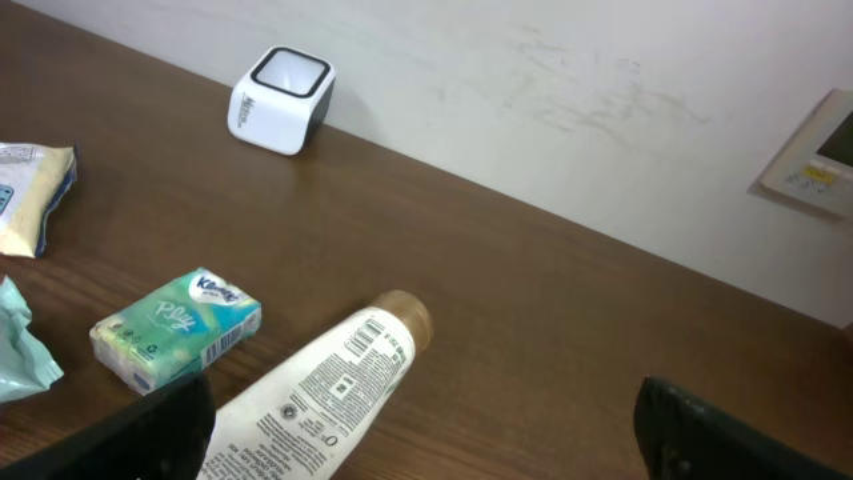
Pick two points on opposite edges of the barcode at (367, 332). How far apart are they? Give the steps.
Real size ~ 2.3 cm
Edges: (352, 351), (377, 322)
Apparent size = sqrt((377 - 352)**2 + (351 - 322)**2) = 38 px
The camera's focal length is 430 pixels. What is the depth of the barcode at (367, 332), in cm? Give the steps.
Depth = focal length * real size / apparent size = 430 * 2.3 / 38 = 26.0 cm
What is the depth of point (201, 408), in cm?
9.1
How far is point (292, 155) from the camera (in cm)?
50.9
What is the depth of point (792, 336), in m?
0.539
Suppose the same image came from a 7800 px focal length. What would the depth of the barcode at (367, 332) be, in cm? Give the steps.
Depth = focal length * real size / apparent size = 7800 * 2.3 / 38 = 472.1 cm
